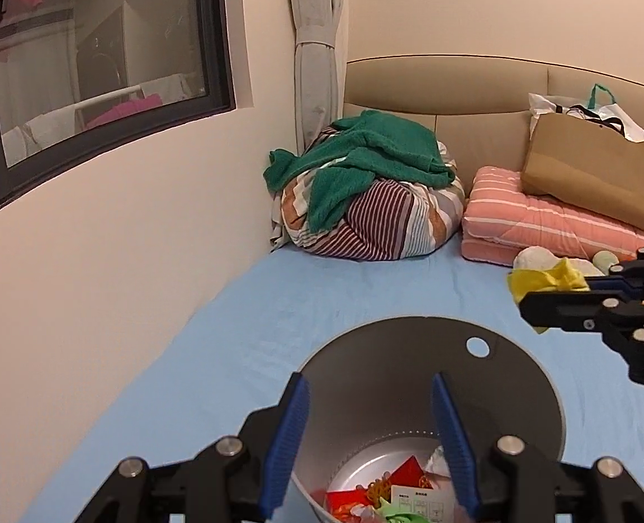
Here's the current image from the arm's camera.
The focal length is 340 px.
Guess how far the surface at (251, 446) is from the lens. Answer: 8.2cm
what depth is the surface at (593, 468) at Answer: 5.2cm
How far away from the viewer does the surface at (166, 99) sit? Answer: 90.2cm
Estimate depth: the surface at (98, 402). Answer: 62.0cm
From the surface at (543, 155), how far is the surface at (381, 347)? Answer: 79.9cm
